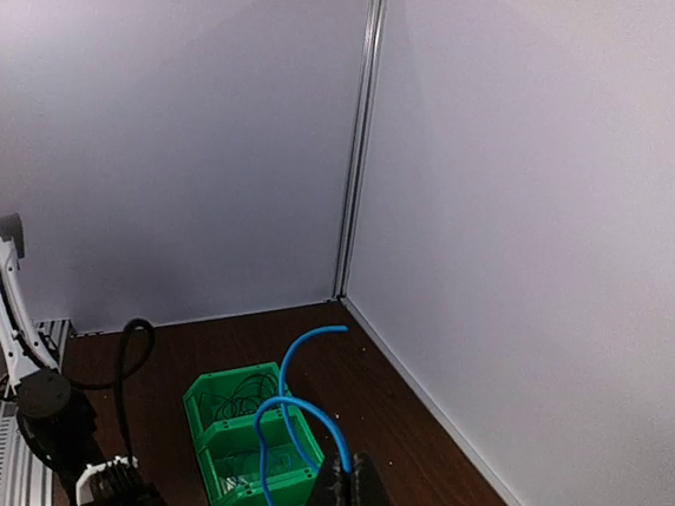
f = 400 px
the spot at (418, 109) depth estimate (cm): 73.9
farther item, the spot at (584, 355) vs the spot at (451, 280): spot at (451, 280)
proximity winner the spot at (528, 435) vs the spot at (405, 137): spot at (528, 435)
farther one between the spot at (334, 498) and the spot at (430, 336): spot at (430, 336)
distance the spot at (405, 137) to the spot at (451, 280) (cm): 30.5
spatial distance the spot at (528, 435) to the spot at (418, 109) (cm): 62.4
